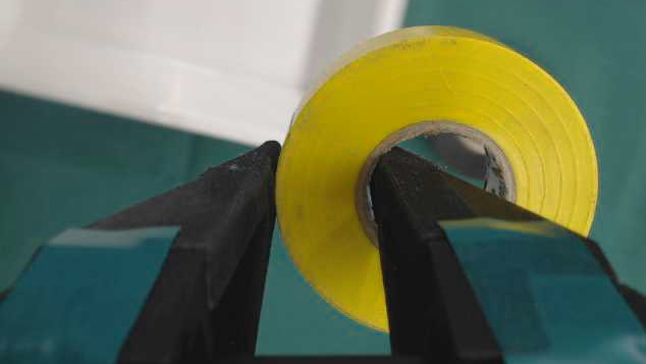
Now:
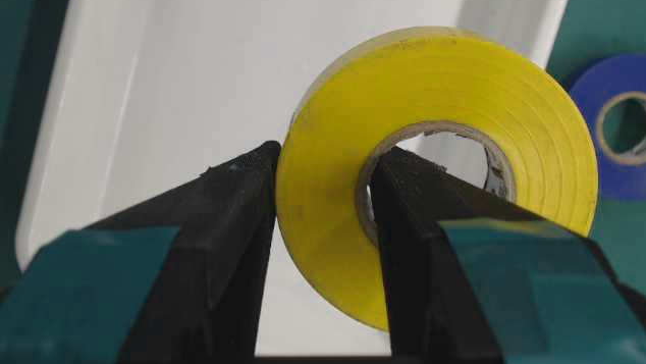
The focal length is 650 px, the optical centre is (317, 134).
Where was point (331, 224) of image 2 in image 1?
moved
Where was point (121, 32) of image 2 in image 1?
out of view
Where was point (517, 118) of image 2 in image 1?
moved
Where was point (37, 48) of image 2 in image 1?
out of view
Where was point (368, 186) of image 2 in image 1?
moved
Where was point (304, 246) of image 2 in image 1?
moved
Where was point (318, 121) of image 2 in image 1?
moved
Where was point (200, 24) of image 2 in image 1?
out of view
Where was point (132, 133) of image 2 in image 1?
out of view
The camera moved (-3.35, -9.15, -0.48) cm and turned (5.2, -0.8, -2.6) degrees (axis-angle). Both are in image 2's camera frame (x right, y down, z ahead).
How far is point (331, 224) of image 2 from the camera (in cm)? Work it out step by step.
Match in image 1: it moved, so can't triangulate
Depth: about 14.4 cm
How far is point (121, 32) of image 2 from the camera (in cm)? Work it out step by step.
Match in image 1: out of view, so can't triangulate
Depth: about 33.7 cm
